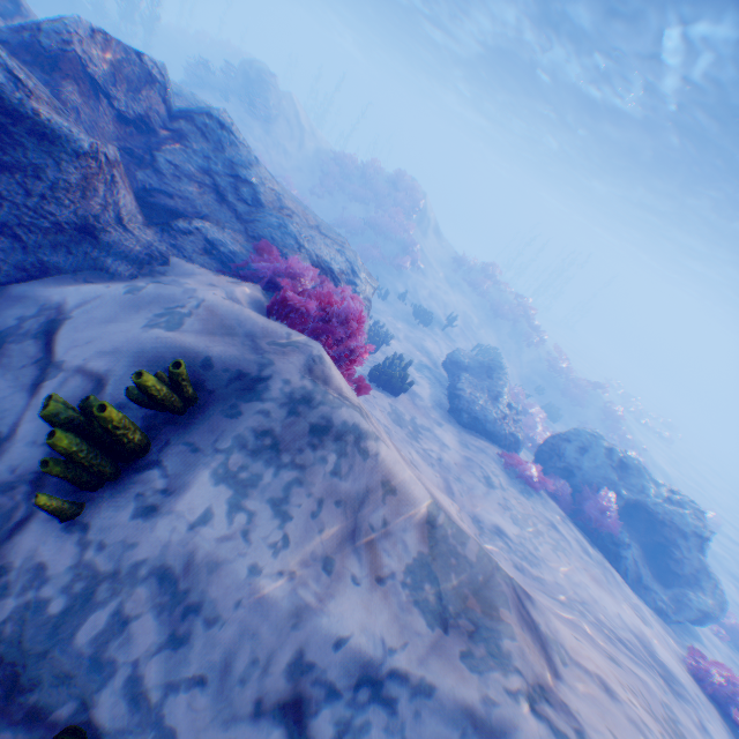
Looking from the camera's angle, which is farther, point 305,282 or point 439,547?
point 305,282

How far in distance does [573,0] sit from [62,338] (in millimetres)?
19819

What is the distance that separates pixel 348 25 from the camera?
142ft

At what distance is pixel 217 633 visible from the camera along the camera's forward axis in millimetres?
2453

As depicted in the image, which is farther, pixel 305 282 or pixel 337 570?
pixel 305 282

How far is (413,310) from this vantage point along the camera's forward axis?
18.1 metres

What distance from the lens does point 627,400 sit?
105 feet

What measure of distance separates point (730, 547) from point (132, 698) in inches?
1053

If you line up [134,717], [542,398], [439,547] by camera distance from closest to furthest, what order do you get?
1. [134,717]
2. [439,547]
3. [542,398]

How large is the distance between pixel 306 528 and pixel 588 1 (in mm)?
19633

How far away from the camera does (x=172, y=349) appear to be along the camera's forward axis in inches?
135

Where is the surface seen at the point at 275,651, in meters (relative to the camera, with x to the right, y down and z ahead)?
(-0.63, 1.90, 2.48)

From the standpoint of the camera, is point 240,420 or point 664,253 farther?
point 664,253

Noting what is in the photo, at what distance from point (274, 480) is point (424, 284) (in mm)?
19121

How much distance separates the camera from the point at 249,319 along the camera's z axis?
391cm

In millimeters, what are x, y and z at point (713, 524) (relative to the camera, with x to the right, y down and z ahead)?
(18303, 8275, 19688)

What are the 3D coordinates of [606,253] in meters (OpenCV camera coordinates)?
(46.96, -22.97, 73.12)

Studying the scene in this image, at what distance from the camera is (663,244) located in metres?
37.1

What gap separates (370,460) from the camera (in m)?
3.29

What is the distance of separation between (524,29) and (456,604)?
24502 millimetres

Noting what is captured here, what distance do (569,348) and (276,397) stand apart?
42512 millimetres

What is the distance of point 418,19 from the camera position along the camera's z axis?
26047 millimetres

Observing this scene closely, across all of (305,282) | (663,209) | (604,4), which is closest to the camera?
(305,282)
